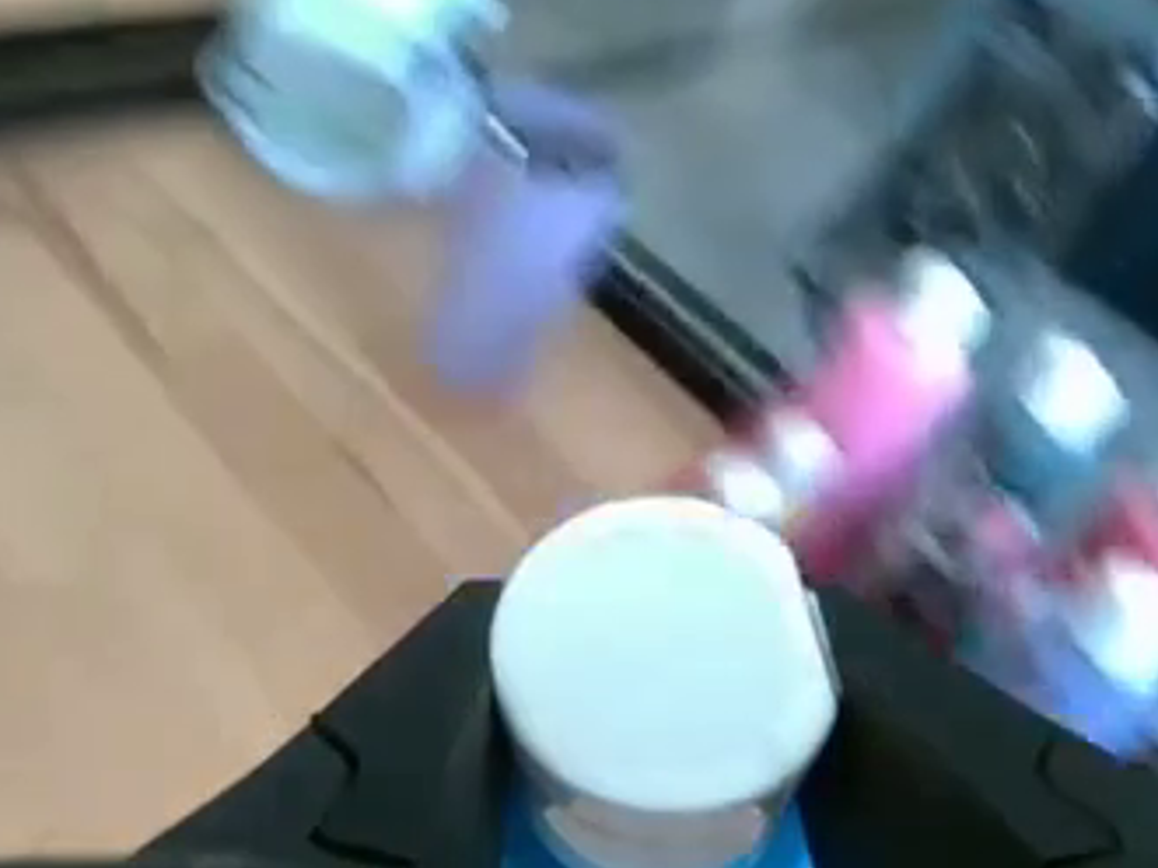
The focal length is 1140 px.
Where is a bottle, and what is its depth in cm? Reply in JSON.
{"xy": [886, 390], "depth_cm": 44.4}
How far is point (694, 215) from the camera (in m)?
2.410
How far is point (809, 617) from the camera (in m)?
0.094
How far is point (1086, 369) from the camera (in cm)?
42.7
